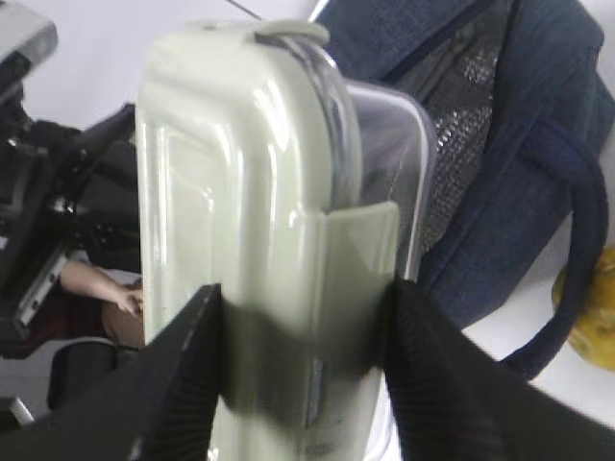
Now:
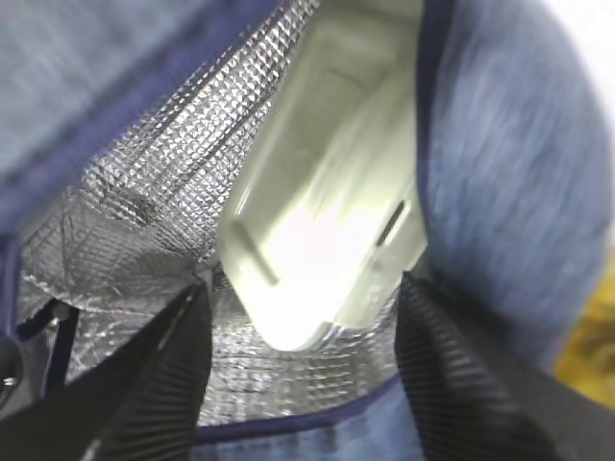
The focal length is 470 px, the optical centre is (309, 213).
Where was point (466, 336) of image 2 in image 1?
on the gripper
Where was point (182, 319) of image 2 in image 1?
on the gripper
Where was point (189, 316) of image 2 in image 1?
on the gripper
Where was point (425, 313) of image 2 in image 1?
on the gripper
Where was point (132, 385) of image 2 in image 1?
on the gripper
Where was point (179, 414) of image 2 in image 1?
on the gripper
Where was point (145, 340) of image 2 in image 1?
on the gripper
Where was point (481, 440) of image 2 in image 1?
on the gripper
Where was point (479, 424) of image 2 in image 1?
on the gripper
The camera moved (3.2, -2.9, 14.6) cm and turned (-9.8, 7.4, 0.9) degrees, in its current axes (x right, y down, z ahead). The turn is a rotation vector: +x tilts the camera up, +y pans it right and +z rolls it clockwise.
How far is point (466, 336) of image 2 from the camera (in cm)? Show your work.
Match in image 1: it moves with the camera, so can't triangulate
Depth ≈ 8.8 cm
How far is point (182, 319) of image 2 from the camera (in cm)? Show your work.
Match in image 1: it moves with the camera, so can't triangulate
Depth ≈ 9.5 cm
